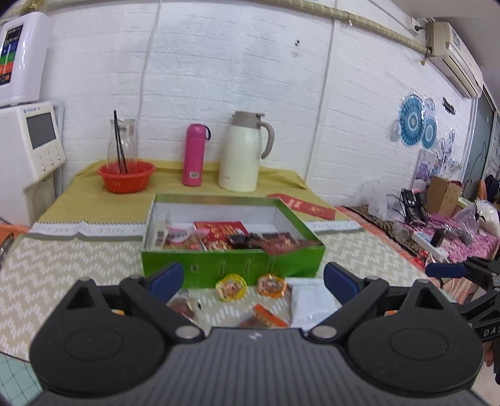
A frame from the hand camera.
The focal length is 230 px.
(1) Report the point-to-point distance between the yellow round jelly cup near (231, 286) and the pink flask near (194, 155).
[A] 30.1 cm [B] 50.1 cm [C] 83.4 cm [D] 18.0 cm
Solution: [B] 50.1 cm
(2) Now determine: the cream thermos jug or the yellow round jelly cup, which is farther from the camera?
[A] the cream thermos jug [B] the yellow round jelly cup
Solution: [A] the cream thermos jug
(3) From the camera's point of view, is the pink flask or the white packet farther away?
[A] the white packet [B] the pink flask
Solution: [B] the pink flask
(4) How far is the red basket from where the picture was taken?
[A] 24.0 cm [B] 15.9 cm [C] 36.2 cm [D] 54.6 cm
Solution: [D] 54.6 cm
